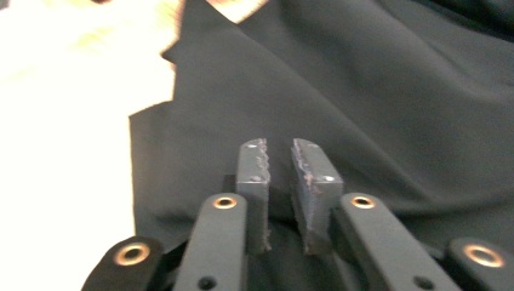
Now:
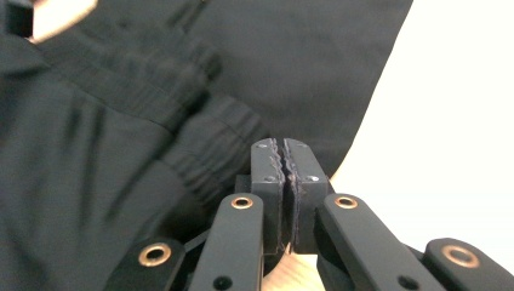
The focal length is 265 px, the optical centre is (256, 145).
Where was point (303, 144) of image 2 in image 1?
moved
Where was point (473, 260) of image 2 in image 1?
on the gripper
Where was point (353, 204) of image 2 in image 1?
on the gripper
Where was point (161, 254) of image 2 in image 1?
on the gripper
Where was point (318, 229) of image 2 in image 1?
on the gripper
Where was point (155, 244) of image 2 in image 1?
on the gripper
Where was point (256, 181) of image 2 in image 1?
moved
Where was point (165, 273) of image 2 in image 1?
on the gripper
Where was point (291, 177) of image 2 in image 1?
on the gripper
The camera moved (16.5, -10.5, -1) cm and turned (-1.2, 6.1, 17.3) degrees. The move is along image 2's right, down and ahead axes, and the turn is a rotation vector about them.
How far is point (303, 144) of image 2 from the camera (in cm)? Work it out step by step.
In image 1: it moved, so can't triangulate
Depth ≈ 10.0 cm
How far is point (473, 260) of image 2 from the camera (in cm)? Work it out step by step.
In image 1: it moves with the camera, so can't triangulate
Depth ≈ 5.3 cm
